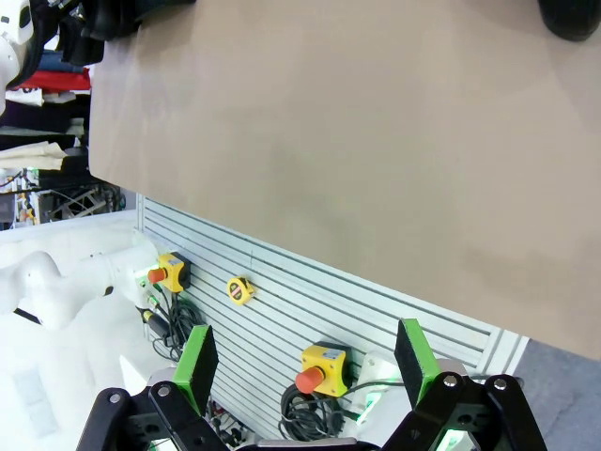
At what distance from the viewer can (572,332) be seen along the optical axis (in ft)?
0.816

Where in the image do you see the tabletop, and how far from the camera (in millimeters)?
(357,159), 369 millimeters

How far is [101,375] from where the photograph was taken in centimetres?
190.9

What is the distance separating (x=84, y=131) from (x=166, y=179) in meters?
1.399

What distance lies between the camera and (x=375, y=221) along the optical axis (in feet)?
1.212

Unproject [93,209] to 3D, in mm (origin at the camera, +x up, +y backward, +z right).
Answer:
(232, -2951, -2026)

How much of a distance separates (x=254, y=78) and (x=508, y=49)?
1.067 feet

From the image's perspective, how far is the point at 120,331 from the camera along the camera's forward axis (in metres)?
2.009

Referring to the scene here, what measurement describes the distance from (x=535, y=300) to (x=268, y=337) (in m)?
0.558

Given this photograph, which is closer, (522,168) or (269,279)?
(522,168)

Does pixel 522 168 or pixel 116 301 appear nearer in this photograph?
pixel 522 168

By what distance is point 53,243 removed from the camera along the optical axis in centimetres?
160.1

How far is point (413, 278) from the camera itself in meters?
0.352

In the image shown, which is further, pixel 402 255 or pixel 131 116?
pixel 131 116

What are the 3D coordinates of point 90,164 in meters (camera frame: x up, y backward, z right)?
(0.201, -0.872, -0.619)

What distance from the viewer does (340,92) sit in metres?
0.366

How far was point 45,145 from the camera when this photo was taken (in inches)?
55.71

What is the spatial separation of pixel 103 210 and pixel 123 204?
288 millimetres
